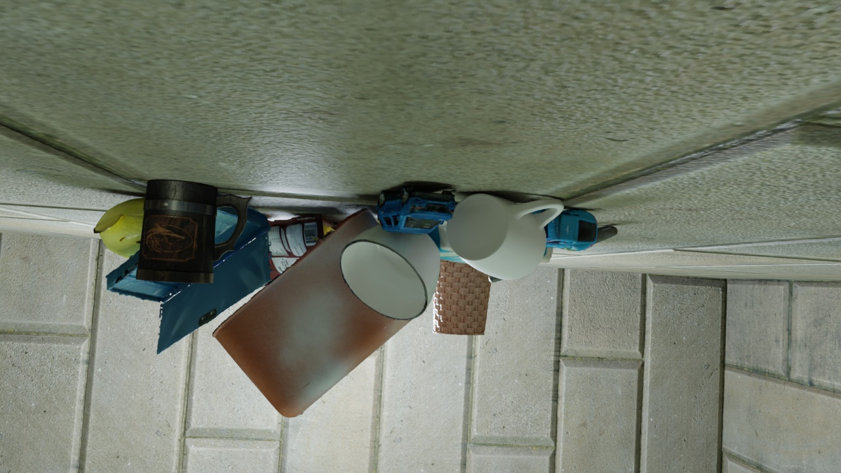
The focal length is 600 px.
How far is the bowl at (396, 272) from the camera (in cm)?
69.4
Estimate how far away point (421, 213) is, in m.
0.583
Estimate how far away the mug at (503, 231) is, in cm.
61.3
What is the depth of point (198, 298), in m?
0.727
